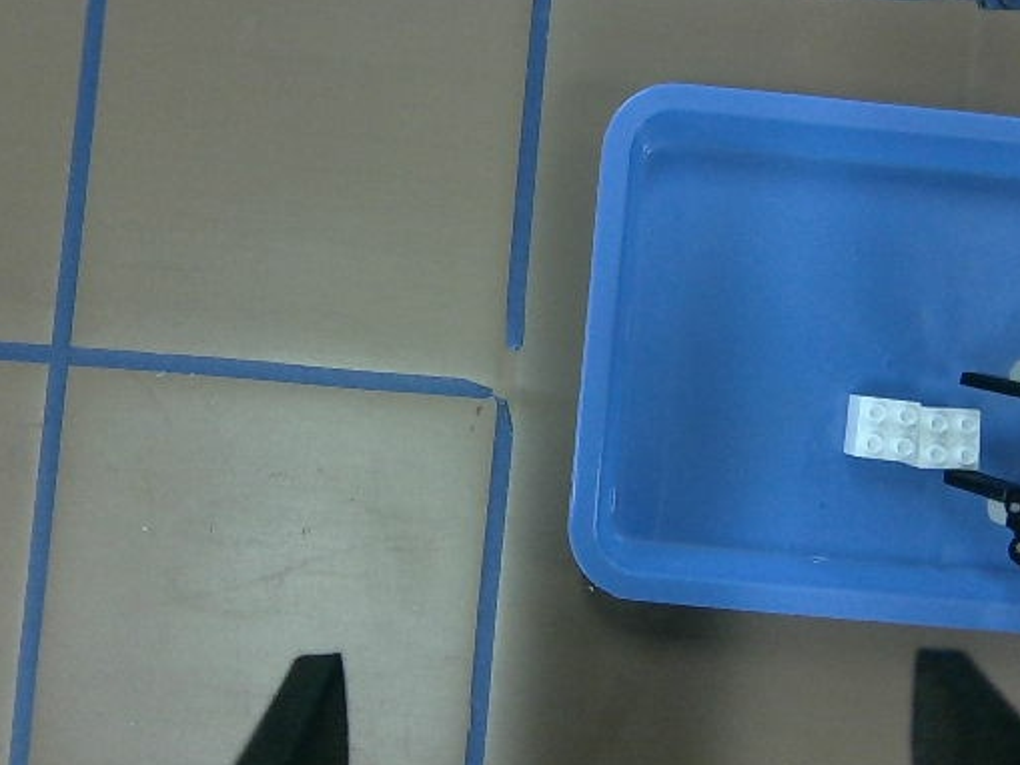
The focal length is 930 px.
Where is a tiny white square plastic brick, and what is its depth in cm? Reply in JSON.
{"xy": [888, 429], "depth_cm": 48.8}
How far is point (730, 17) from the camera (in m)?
0.513
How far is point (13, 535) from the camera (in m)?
0.497
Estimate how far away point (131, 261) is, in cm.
50.3
